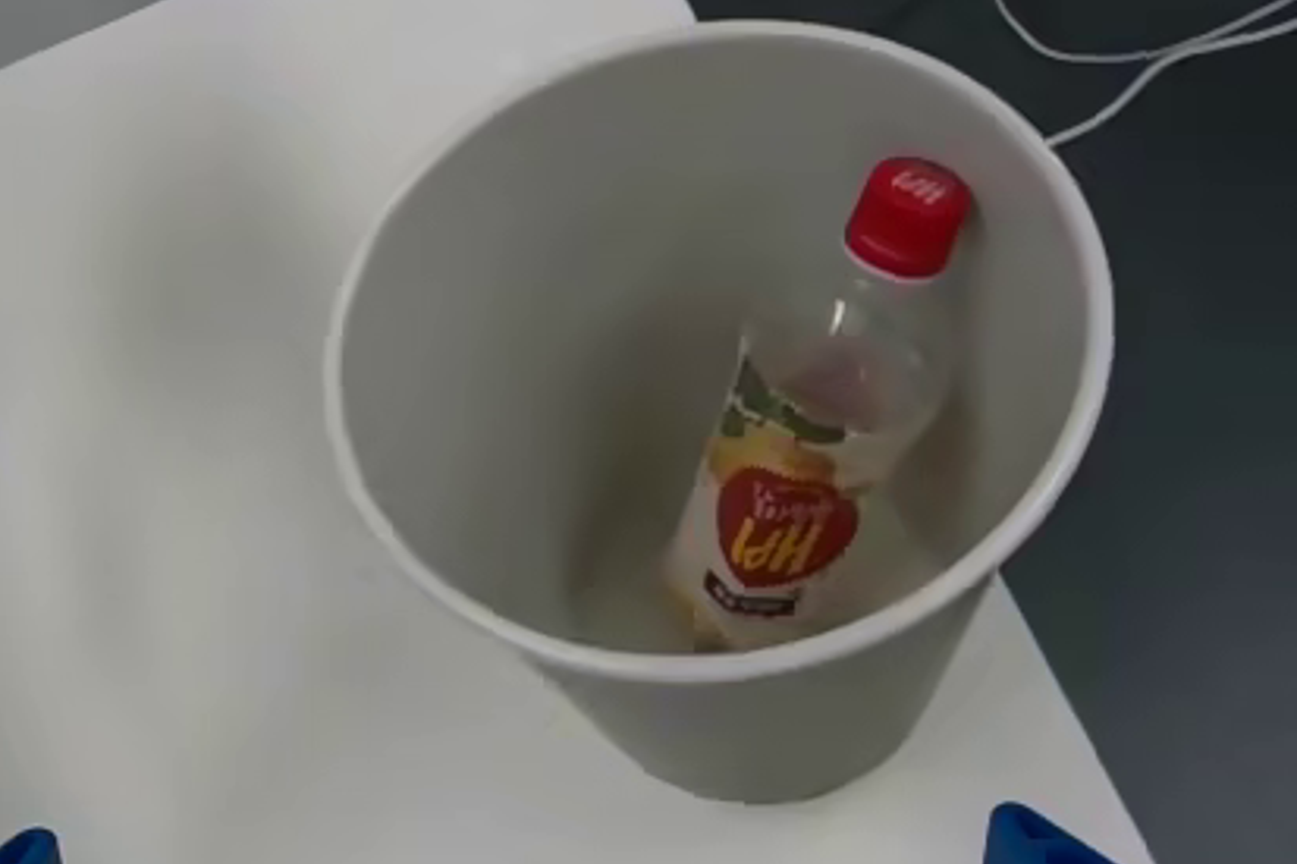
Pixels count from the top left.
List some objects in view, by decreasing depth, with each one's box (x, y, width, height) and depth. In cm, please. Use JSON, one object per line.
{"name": "white bucket", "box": [330, 25, 782, 776], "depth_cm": 45.1}
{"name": "plastic bottle", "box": [666, 157, 304, 493], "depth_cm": 38.3}

